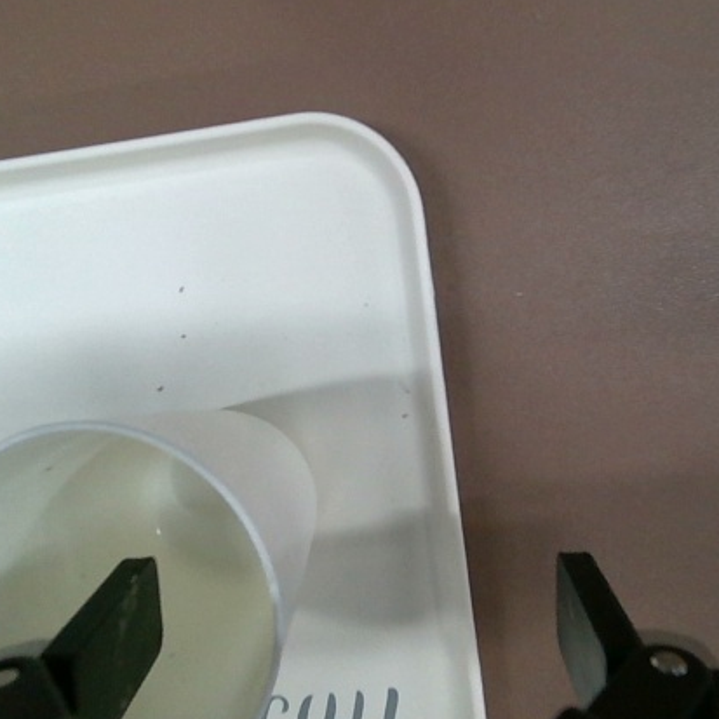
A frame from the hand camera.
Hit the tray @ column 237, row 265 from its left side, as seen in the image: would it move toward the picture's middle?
yes
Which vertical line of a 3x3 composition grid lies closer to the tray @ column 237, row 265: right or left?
left
